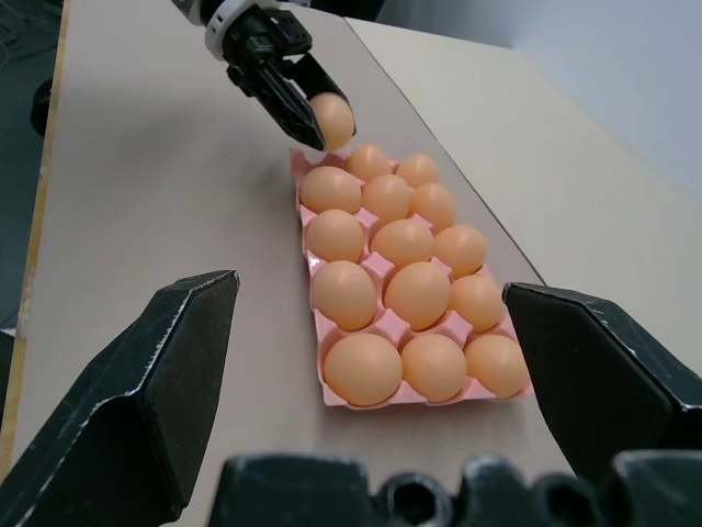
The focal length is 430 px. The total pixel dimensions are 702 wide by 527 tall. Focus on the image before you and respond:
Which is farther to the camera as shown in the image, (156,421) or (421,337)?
(421,337)

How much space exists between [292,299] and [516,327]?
0.215 metres

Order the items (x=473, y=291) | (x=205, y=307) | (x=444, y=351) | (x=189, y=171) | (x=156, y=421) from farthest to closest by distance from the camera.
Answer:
1. (x=189, y=171)
2. (x=473, y=291)
3. (x=444, y=351)
4. (x=205, y=307)
5. (x=156, y=421)

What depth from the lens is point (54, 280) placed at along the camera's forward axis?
25.4cm

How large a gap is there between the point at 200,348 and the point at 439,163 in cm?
45.1

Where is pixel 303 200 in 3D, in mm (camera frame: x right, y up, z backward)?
(-33, 46, -327)

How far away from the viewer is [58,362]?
22.3 centimetres

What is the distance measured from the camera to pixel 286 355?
0.268 meters

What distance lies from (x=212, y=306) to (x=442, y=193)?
0.301 meters

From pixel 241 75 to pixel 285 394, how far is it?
0.734 feet

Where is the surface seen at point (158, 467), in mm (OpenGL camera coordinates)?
(-28, -30, -63)

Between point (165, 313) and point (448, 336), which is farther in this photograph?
point (448, 336)

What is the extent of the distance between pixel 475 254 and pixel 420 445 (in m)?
0.142

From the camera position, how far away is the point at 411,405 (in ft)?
0.884

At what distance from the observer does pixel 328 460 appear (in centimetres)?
4.7

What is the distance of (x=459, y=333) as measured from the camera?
0.277 meters

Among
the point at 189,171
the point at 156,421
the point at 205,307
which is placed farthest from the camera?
the point at 189,171

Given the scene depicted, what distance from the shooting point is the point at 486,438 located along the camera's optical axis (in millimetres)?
267

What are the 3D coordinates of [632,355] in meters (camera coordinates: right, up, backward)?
(0.043, -0.014, -0.064)

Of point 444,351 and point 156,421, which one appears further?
point 444,351

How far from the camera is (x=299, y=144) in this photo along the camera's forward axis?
0.429m

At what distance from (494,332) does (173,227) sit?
0.769 ft

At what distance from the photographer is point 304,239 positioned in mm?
303
